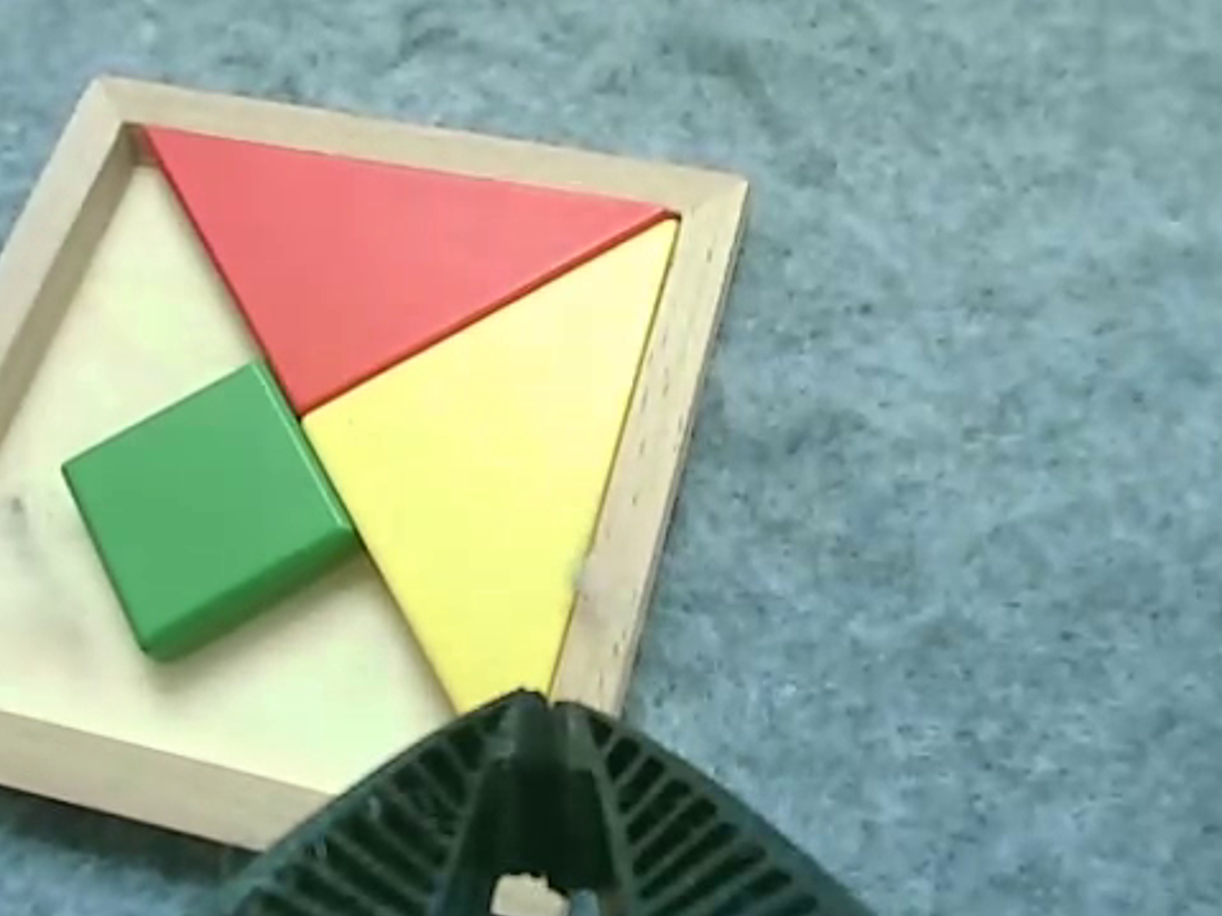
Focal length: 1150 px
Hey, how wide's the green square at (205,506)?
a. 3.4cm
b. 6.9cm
a.
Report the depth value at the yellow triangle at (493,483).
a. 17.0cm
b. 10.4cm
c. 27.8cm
a.
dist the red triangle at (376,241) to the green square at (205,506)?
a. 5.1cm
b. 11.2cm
a.
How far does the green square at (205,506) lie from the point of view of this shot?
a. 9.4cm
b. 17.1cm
b.
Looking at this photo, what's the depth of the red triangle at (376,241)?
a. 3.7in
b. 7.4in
b.
